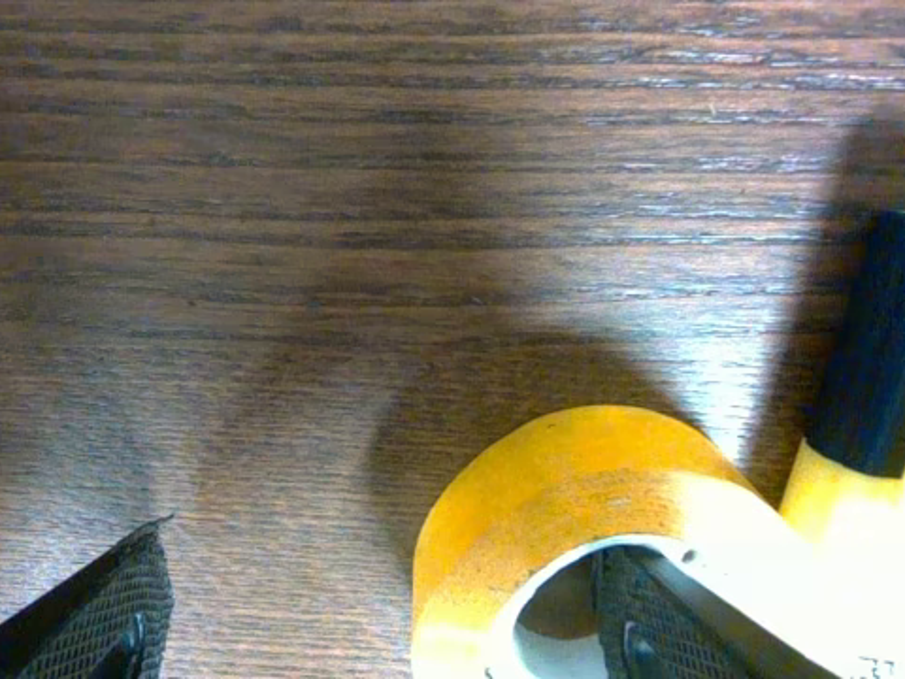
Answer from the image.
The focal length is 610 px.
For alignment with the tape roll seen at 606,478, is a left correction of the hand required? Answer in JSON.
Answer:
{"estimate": false}
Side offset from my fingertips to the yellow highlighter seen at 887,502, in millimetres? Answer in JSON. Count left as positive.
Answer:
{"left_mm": -65}
